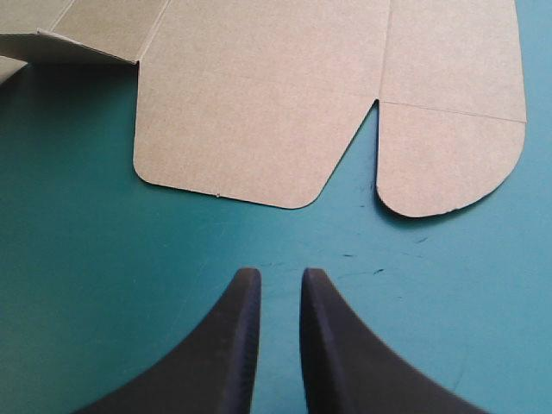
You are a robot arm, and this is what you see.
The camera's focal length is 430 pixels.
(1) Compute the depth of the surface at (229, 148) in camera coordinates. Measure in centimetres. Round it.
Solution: 29 cm.
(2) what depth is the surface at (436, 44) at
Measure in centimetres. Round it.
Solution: 33 cm.
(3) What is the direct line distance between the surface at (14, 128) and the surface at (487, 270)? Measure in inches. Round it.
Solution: 13 in.
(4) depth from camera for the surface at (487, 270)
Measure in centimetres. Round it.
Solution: 24 cm.
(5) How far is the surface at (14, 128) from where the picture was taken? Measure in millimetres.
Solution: 311 mm.
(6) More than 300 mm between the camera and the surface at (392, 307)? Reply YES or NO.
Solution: NO.
